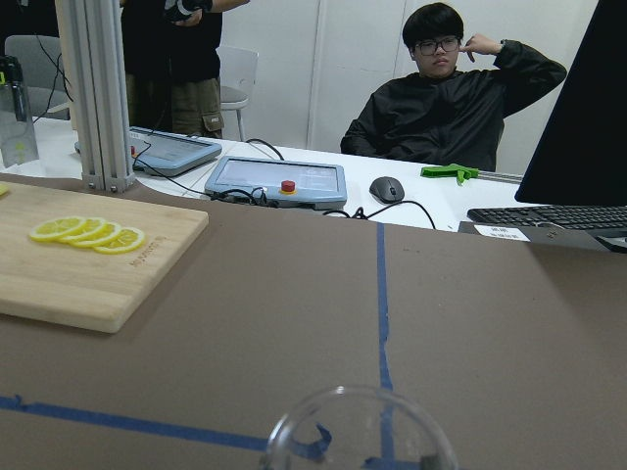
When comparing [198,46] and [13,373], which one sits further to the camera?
[198,46]

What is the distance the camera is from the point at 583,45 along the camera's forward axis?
577 millimetres

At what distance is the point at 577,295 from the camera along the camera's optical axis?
1.749 feet

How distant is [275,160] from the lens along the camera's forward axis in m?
1.122

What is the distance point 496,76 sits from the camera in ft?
5.310

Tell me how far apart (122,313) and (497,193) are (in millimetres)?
992

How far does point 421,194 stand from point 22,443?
0.940m

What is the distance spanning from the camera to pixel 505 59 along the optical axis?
61.46 inches

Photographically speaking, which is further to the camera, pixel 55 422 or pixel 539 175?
pixel 539 175

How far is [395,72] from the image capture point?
7.863ft

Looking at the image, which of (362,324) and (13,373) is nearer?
(13,373)

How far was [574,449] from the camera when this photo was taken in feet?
1.097

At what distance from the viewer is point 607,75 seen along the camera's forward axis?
23.56 inches

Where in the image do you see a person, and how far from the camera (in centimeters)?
(446, 93), 159.5 centimeters

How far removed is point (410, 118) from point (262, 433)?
4.778 ft

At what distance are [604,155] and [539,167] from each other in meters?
0.104

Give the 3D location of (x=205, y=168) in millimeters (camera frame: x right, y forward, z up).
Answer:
(-265, 1097, 156)

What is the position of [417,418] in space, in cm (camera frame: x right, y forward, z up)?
(7.9, 34.6, -14.2)
